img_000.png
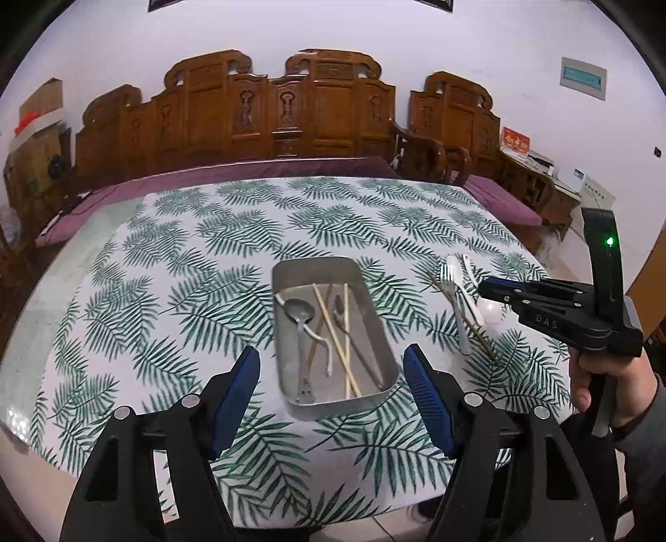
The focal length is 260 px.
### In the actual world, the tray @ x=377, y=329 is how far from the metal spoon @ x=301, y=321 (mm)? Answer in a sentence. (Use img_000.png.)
The Euclidean distance from the tray @ x=377, y=329 to the metal spoon @ x=301, y=321 measures 105 millimetres.

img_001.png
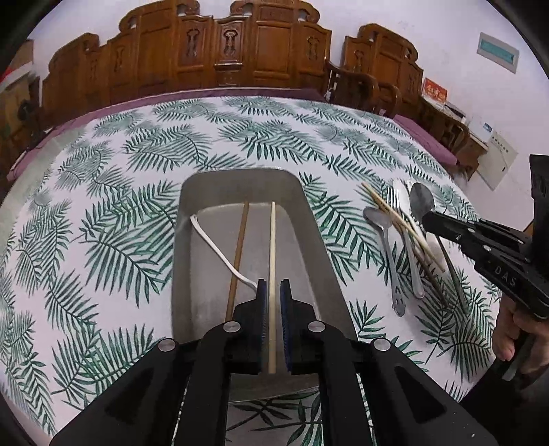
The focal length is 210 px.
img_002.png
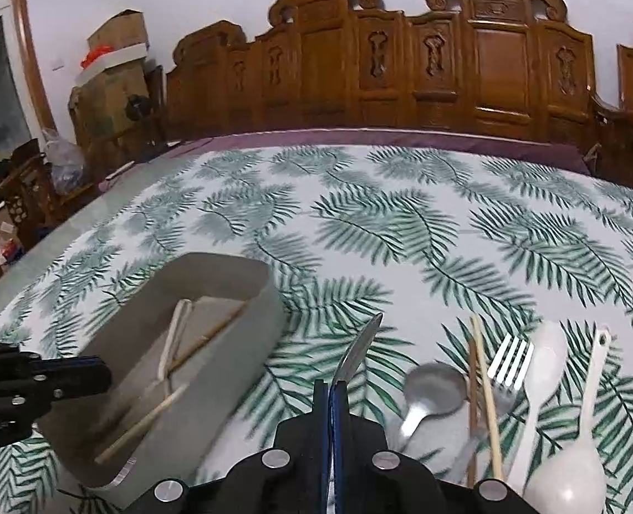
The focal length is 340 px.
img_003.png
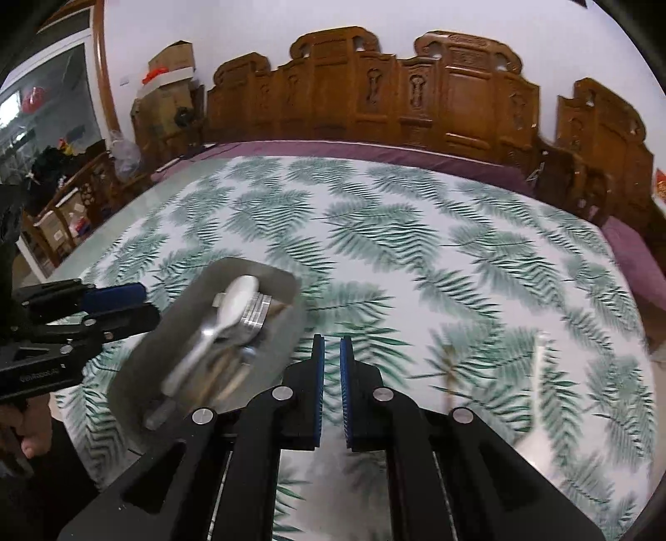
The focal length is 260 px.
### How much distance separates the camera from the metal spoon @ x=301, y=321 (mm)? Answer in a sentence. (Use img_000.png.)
In camera coordinates, the metal spoon @ x=301, y=321 has a depth of 345 millimetres.

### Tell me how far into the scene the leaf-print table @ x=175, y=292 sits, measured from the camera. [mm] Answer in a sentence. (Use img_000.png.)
The distance from the camera to the leaf-print table @ x=175, y=292 is 369 millimetres.

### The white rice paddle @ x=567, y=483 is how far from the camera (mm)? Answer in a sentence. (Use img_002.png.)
Measured from the camera, the white rice paddle @ x=567, y=483 is 115 millimetres away.

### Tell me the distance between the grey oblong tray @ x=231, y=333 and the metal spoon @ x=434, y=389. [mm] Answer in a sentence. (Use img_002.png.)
Between the grey oblong tray @ x=231, y=333 and the metal spoon @ x=434, y=389, the distance is 140 millimetres.

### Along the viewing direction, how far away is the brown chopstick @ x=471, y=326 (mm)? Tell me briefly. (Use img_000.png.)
The brown chopstick @ x=471, y=326 is at a depth of 360 millimetres.

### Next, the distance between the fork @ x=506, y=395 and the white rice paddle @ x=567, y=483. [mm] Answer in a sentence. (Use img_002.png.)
Measured point to point, the fork @ x=506, y=395 and the white rice paddle @ x=567, y=483 are 80 millimetres apart.

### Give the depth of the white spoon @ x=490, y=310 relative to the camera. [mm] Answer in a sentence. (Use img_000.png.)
Along the camera's viewing axis, the white spoon @ x=490, y=310 is 381 millimetres out.

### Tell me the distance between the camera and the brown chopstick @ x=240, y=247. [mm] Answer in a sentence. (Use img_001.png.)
From the lens, the brown chopstick @ x=240, y=247 is about 221 millimetres away.

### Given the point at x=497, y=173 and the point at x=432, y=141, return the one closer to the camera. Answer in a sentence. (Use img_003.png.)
The nearer to the camera, of the point at x=497, y=173 and the point at x=432, y=141, is the point at x=497, y=173.

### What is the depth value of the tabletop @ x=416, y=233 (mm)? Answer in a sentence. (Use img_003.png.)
Looking through the camera, the tabletop @ x=416, y=233 is about 367 millimetres away.

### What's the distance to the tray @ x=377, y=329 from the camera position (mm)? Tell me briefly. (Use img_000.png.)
Measured from the camera, the tray @ x=377, y=329 is 307 millimetres away.

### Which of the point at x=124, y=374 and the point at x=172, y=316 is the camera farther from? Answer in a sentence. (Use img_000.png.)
Depth comparison of the point at x=124, y=374 and the point at x=172, y=316: the farther is the point at x=172, y=316.

